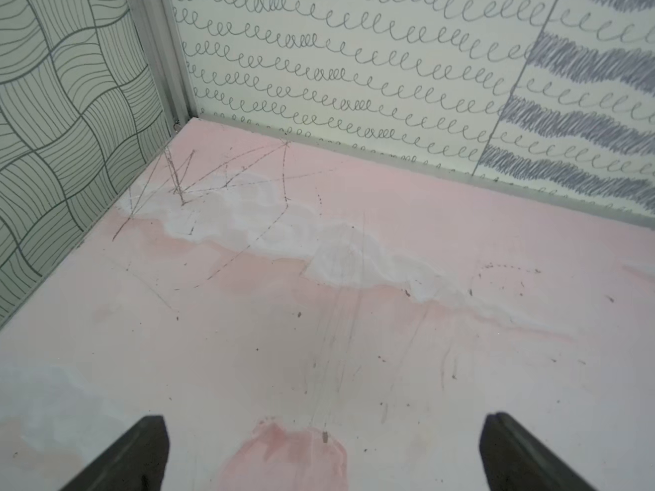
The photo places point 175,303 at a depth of 27.1 centimetres.
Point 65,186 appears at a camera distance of 33.1 centimetres.
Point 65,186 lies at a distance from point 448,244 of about 38.3 centimetres.
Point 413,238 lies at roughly 33.1 centimetres from the camera.
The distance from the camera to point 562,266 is 32.2 centimetres.
